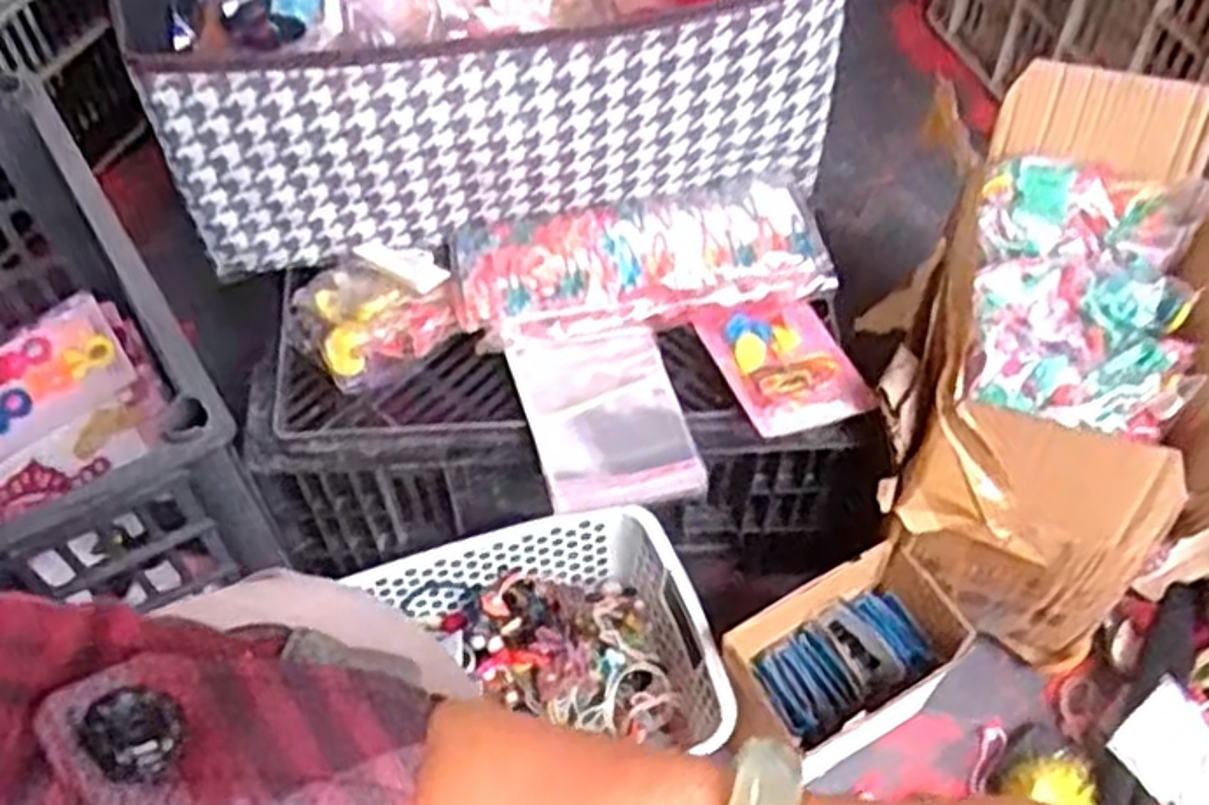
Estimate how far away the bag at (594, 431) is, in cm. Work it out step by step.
Opposite edges: (577, 335), (630, 505)
Real size: about 11.0 cm
Apparent size = sqrt((630 - 577)^2 + (505 - 335)^2) = 178 px
Focal length: about 1110 px
Distance = focal length * real size / apparent size = 1110 * 11.0 / 178 = 68.6 cm
